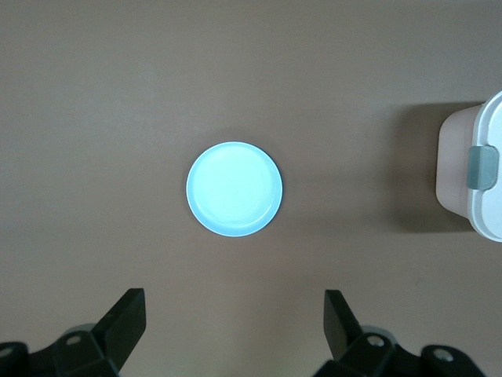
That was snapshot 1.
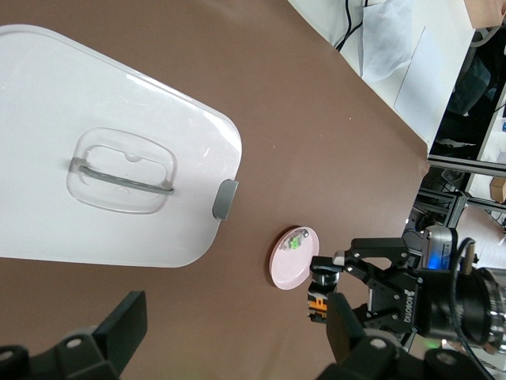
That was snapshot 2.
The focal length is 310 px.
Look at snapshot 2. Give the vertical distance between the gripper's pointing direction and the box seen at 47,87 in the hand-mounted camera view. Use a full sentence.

In the gripper's frame, the box seen at 47,87 sits relative to its pointing line, up or down, at 155 millimetres up.

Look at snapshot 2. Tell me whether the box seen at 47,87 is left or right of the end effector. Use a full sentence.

To grasp the box seen at 47,87, the jaws have to slide left.

